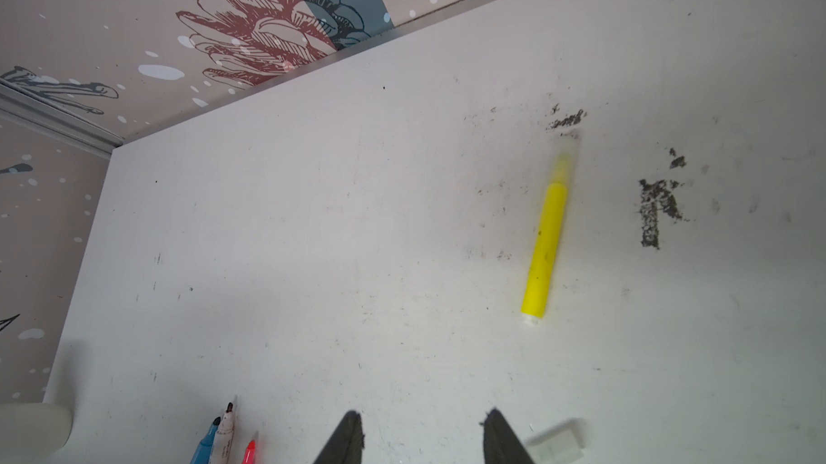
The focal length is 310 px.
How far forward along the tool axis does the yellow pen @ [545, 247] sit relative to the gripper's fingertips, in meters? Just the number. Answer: 0.137
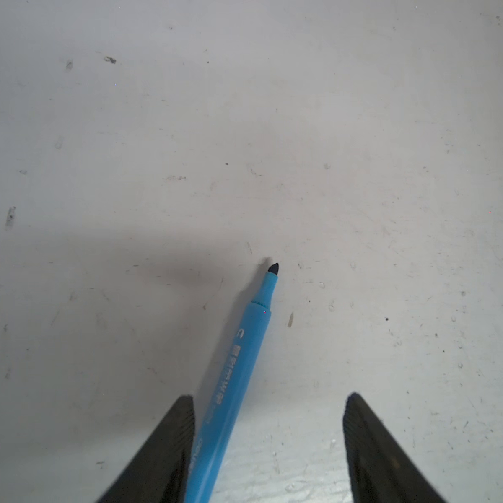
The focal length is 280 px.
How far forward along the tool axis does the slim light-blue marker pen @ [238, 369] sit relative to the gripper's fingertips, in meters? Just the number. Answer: 0.040
